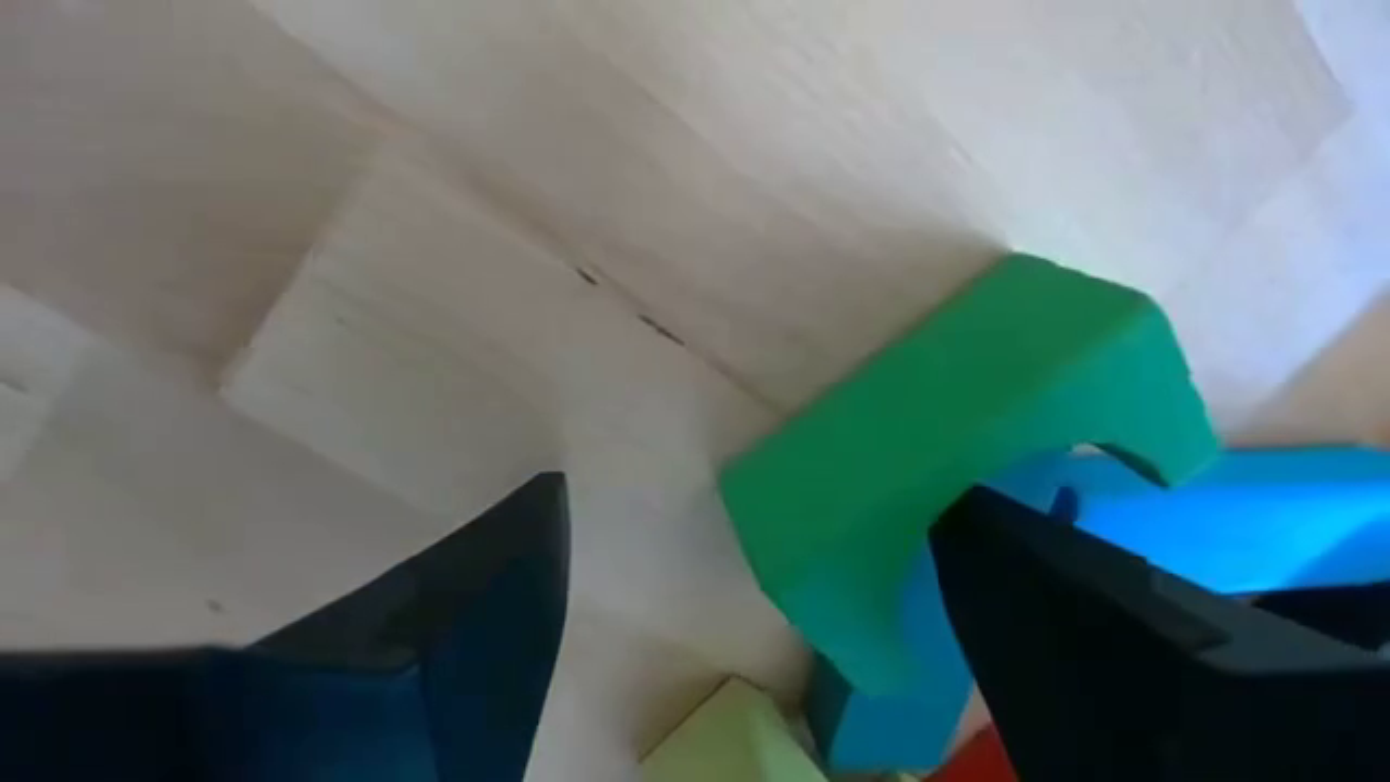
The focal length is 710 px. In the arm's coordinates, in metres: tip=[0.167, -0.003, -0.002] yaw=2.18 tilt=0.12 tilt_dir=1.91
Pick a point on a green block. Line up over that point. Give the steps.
Green block: pixel (954, 470)
Spot straight below the gripper: (768, 512)
Gap right in the picture ≈ 0.021 m
Gap up in the picture ≈ 0.015 m
Picture right, in the arm's axes = (cos(yaw), sin(yaw)) = (cos(2.18), sin(2.18)) = (-0.572, 0.820)
Picture up, in the arm's axes = (-sin(yaw), cos(yaw)) = (-0.820, -0.572)
Move = gap right · picture right + gap up · picture up = 0.021 · (-0.572, 0.820) + 0.015 · (-0.820, -0.572) = (-0.024, 0.009) m
Target = tip + move = (0.167, -0.003) + (-0.024, 0.009) = (0.143, 0.006) m
Distance to move = √((-0.024)² + 0.009²) = 0.026 m
Already lined up (within 0.02 m)? 0.026 ≥ 0.02, so no
